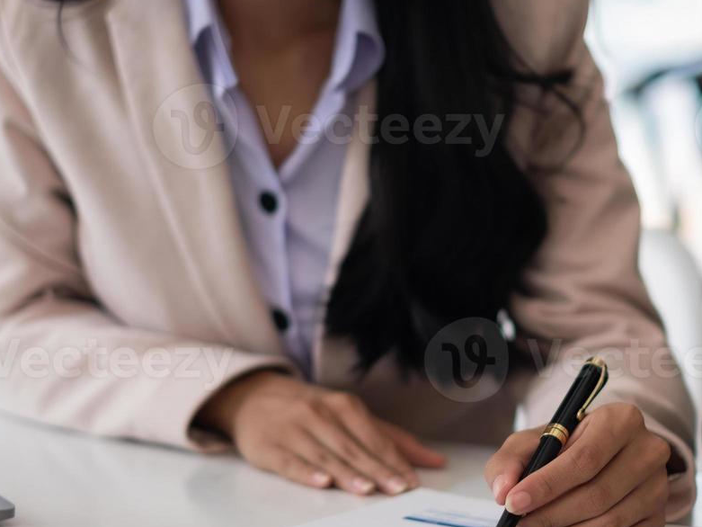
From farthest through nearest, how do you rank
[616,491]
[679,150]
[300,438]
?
[679,150], [300,438], [616,491]

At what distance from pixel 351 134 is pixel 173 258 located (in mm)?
217

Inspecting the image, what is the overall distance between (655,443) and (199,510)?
34 centimetres

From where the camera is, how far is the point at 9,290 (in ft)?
5.20

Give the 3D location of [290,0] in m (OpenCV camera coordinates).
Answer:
(-0.06, -0.28, 1.65)

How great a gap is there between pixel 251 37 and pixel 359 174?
22cm

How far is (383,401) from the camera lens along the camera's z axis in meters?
1.62

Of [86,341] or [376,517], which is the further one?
[86,341]

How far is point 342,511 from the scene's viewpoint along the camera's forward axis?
116cm

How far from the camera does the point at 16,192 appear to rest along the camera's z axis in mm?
1565

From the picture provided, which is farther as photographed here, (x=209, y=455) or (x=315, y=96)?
(x=315, y=96)

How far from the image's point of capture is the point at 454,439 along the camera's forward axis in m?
1.64

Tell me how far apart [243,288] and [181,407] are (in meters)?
0.20

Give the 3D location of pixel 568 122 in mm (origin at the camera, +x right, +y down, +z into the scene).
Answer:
(221, -143, 1578)

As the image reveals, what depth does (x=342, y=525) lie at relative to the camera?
3.56 feet

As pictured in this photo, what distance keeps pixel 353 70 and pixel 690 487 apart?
24.1 inches

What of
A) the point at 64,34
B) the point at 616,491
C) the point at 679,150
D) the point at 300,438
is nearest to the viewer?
the point at 616,491

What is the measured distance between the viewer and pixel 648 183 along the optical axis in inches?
157

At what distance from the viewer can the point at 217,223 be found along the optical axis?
4.94 ft

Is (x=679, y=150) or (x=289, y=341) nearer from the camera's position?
(x=289, y=341)

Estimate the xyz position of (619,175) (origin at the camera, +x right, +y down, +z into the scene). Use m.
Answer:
(0.27, -0.09, 1.54)

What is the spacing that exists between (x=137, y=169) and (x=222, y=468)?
0.36m

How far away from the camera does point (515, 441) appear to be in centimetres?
110
